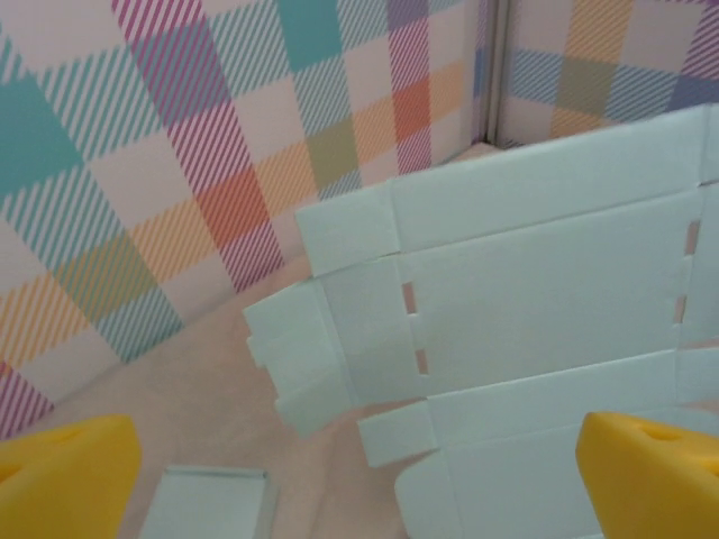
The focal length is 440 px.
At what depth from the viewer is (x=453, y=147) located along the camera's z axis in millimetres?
862

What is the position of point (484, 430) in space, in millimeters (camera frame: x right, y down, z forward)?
(79, 97, 265)

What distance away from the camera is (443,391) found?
0.824ft

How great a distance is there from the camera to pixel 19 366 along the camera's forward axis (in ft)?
1.603

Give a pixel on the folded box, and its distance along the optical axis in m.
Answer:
(208, 506), 0.389 m

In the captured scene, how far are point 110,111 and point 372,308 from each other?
0.380 metres

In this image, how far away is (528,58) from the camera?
781 mm

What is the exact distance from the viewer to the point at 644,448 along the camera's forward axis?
2.91 inches

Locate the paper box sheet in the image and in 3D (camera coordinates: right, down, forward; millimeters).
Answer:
[539, 292], at (95, 11, 223)

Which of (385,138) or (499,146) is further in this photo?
(499,146)

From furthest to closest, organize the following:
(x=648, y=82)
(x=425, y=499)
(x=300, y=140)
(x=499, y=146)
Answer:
(x=499, y=146) > (x=648, y=82) > (x=300, y=140) > (x=425, y=499)

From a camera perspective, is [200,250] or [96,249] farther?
[200,250]

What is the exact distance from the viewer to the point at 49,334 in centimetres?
49.5

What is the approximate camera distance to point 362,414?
0.481 meters

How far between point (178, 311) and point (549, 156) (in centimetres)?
53.1

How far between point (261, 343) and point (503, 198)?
0.131 meters

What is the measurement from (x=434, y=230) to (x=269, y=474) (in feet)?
1.042

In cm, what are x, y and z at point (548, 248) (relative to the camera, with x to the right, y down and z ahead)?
(9.4, -1.1, 21.2)

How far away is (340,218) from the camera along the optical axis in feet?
0.647
